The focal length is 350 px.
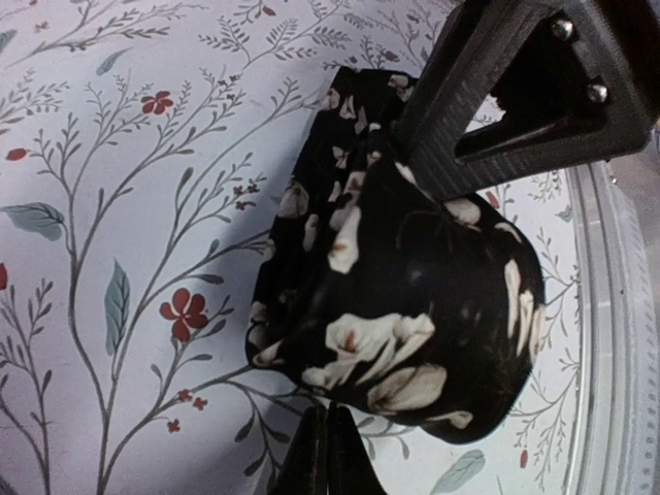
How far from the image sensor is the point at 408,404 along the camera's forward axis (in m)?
0.075

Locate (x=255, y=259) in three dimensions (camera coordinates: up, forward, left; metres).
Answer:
(-0.006, 0.114, 0.024)

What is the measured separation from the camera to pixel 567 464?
12.1cm

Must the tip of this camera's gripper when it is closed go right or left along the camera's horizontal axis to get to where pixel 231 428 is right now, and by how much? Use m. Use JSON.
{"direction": "left", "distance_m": 0.028}

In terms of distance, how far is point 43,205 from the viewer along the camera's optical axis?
9.4 cm

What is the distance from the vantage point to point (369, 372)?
0.072m

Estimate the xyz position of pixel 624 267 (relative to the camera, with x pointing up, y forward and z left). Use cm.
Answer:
(-1.9, 20.5, -23.1)

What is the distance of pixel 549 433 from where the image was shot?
12.5 centimetres

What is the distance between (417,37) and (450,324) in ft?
0.757

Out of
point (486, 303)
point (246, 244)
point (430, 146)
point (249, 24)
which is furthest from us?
point (249, 24)

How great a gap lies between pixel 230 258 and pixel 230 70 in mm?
93

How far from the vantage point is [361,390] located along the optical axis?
7.5 cm

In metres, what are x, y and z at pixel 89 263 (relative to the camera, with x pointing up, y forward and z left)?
(-0.007, 0.094, 0.075)

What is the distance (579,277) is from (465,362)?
0.161 m

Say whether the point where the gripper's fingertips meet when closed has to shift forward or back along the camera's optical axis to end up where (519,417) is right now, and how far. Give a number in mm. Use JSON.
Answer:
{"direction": "forward", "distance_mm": 29}

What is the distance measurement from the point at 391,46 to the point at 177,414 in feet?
0.749

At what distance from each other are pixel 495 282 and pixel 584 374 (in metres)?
0.139

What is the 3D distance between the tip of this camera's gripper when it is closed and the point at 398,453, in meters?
0.032

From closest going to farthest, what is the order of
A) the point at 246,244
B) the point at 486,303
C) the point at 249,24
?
1. the point at 486,303
2. the point at 246,244
3. the point at 249,24

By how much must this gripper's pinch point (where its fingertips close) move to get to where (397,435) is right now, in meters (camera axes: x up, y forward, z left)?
(-0.013, 0.011, -0.023)

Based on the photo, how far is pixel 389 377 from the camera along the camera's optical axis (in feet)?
0.239

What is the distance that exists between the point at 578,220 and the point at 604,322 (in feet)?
0.241

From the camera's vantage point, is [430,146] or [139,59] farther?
[139,59]

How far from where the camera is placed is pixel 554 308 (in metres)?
0.157

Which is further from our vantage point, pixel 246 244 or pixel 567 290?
pixel 567 290

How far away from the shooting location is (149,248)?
0.103 meters

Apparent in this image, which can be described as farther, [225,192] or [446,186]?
[225,192]
